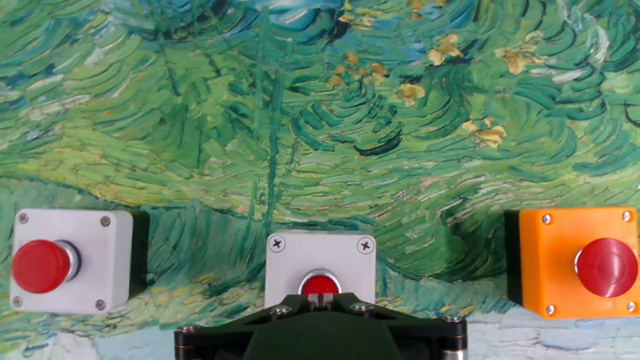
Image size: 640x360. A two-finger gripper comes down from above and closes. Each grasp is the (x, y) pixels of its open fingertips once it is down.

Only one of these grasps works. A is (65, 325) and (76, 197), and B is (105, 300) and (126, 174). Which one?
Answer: A

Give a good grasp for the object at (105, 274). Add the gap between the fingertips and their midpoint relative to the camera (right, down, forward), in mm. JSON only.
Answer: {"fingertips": [[52, 323], [64, 199]], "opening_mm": 86, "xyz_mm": [-186, 52, 318]}

